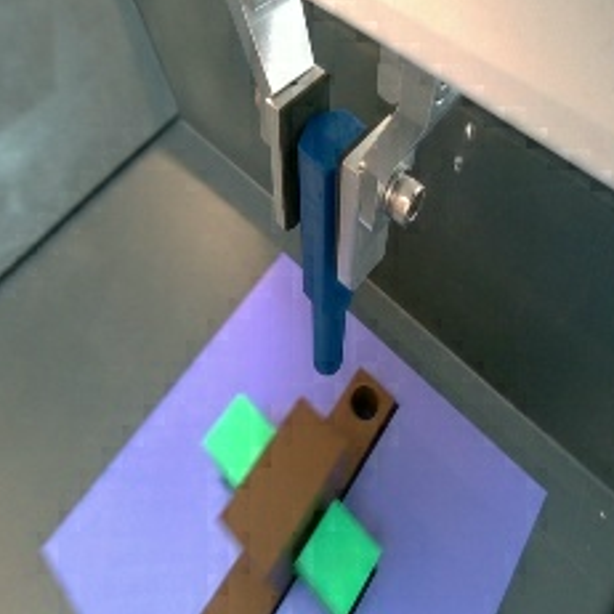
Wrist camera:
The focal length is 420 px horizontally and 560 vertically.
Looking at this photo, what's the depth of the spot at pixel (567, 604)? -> roughly 0.284 m
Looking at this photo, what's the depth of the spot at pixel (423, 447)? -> roughly 0.277 m
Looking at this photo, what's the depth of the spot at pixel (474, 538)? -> roughly 0.253 m
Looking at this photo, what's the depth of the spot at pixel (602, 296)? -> roughly 0.258 m
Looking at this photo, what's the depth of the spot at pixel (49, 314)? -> roughly 0.392 m
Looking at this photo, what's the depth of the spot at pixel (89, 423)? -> roughly 0.347 m
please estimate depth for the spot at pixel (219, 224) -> roughly 0.430 m
